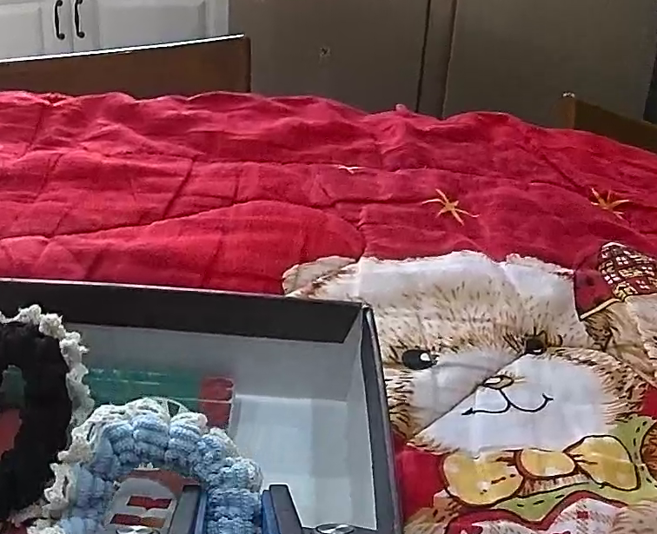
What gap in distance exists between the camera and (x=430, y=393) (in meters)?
0.23

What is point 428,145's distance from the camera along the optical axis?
1.439 feet

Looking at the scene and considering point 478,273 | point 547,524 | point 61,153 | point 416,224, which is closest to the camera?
point 547,524

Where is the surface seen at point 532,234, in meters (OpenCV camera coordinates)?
(0.111, -0.019, 0.340)

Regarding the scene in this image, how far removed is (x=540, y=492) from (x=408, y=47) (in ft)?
3.86

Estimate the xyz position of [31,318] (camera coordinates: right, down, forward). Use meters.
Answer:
(-0.090, 0.014, 0.183)

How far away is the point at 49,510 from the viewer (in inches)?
5.25

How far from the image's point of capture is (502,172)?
1.393 feet

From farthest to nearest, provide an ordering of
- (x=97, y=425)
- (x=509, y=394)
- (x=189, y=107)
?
1. (x=189, y=107)
2. (x=509, y=394)
3. (x=97, y=425)

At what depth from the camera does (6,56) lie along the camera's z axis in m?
1.57

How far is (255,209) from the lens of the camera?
0.34 meters

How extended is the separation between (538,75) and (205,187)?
1102 mm

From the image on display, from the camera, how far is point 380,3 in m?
1.21

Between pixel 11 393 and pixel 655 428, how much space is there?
0.23m

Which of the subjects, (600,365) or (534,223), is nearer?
(600,365)

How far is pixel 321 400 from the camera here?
21.0cm

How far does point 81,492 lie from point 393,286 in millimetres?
175

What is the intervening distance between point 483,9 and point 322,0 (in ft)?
1.04

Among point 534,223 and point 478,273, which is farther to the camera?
point 534,223

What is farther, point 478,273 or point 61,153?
point 61,153

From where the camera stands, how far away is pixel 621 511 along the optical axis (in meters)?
0.18

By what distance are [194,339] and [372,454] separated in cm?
7.5

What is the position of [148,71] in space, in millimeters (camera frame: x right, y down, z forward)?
(-181, -208, 638)
